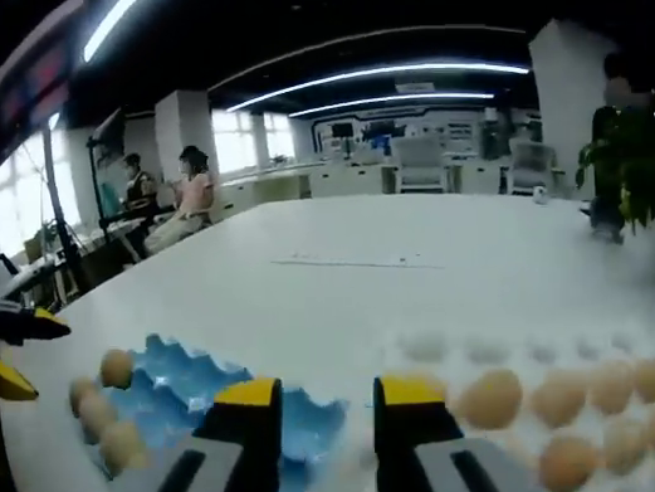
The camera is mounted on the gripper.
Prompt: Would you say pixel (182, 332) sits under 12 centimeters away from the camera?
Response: no

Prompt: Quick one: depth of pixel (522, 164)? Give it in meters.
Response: 1.890 meters

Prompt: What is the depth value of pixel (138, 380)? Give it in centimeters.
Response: 17.2 centimeters

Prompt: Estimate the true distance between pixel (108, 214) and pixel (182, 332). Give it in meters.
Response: 1.683 meters

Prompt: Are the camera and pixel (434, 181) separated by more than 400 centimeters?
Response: no

